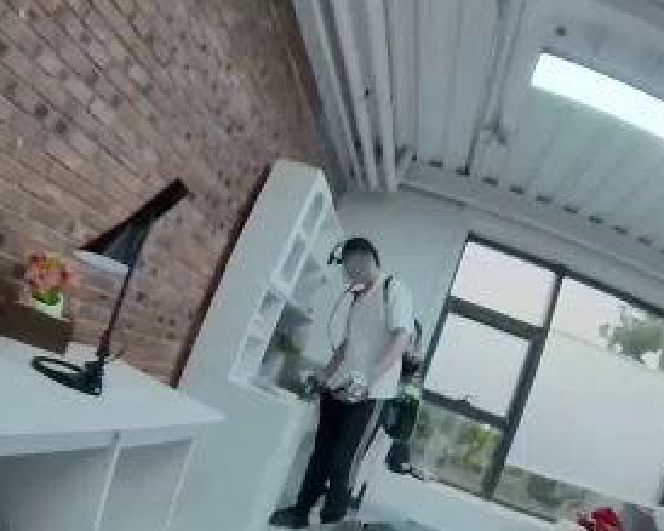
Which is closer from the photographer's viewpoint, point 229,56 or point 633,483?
point 229,56

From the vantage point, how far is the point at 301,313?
2.36m

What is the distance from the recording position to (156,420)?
724 millimetres

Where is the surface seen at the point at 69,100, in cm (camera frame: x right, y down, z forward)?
(-73.1, -49.3, 91.1)

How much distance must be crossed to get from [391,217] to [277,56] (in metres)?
1.66

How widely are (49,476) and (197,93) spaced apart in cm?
136.5

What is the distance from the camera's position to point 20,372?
61.4cm

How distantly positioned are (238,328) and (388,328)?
2.516ft

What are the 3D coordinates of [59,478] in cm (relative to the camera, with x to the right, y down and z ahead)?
(-66.2, 47.0, 66.1)

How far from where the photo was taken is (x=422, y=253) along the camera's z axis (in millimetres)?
2956

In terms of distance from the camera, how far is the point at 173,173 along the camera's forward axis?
1.40m

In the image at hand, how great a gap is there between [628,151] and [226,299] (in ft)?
8.34

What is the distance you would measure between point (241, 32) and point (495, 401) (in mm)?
2977

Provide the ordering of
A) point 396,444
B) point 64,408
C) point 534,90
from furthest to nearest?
1. point 396,444
2. point 534,90
3. point 64,408

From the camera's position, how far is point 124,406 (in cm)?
71.9

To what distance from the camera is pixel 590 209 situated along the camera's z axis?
258.9 cm

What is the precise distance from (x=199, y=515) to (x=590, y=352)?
3.14 meters

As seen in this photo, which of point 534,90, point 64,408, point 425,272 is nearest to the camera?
point 64,408

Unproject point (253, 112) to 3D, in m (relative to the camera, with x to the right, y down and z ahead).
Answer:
(-0.375, -0.739, 1.744)

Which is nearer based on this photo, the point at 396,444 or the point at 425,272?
the point at 396,444

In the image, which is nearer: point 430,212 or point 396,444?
point 396,444

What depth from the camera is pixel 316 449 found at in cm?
189.8

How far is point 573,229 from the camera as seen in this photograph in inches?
105.81
